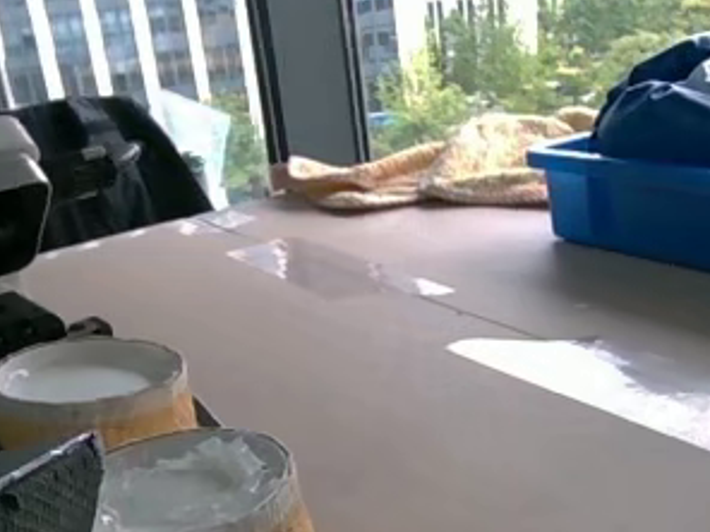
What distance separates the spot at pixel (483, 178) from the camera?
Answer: I'd estimate 0.794 m.
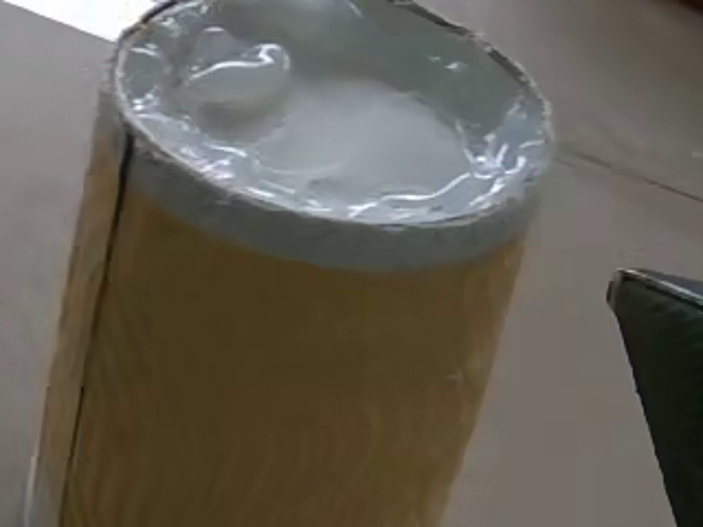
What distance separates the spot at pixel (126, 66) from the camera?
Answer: I'd estimate 0.099 m.
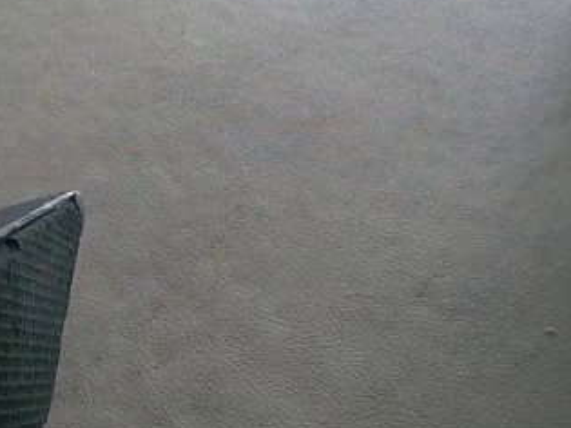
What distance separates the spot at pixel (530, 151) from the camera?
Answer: I'd estimate 0.123 m.
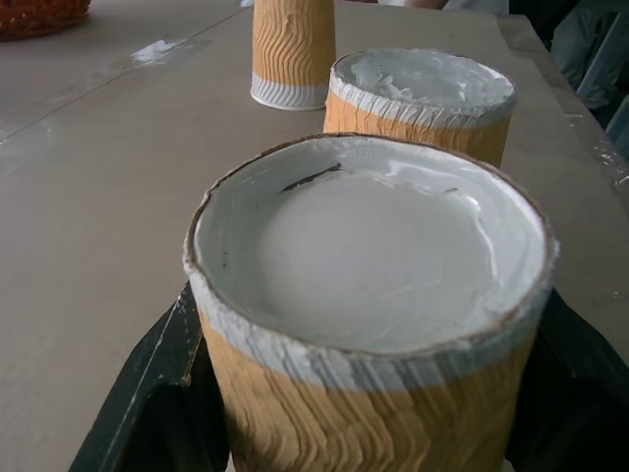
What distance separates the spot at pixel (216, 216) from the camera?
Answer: I'd estimate 0.065 m.
